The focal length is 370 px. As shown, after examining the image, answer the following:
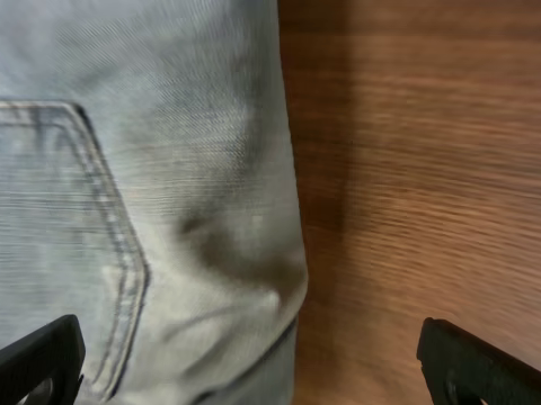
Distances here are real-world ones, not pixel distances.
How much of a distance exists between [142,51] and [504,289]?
137 millimetres

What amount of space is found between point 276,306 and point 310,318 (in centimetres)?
3.2

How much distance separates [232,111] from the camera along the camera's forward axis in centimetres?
10.6

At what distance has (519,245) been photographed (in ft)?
0.39

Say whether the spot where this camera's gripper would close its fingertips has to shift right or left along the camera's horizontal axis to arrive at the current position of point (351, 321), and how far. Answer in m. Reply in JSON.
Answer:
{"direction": "right", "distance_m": 0.034}

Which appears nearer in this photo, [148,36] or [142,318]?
[148,36]

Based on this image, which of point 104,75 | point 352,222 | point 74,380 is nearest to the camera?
point 74,380

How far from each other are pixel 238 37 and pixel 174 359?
0.11 metres

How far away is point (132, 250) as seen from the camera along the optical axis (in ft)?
0.41

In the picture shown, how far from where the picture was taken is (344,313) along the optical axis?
141 mm

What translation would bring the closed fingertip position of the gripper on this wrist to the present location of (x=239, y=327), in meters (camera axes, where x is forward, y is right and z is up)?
(0.028, -0.007, -0.008)

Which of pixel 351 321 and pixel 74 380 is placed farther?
pixel 351 321

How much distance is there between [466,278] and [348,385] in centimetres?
6.1

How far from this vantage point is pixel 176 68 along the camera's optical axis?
4.15 inches

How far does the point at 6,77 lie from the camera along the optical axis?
13.0 cm

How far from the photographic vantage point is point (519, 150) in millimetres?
115

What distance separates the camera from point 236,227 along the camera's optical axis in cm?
11.4

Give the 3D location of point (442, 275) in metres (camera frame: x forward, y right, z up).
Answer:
(0.127, 0.059, -0.025)

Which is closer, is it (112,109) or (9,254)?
(112,109)

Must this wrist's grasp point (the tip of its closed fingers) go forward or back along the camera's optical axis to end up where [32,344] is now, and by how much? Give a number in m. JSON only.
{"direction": "back", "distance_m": 0.024}

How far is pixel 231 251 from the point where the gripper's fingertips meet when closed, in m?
0.03

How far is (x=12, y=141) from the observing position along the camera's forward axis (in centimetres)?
13.5

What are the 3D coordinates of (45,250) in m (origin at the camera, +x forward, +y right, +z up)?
(0.137, -0.086, -0.018)

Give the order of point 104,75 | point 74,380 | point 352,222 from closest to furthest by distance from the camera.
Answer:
point 74,380
point 104,75
point 352,222

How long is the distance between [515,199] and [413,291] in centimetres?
4.5

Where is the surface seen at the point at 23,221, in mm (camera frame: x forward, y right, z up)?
(137, -96, -7)

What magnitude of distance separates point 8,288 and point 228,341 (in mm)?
96
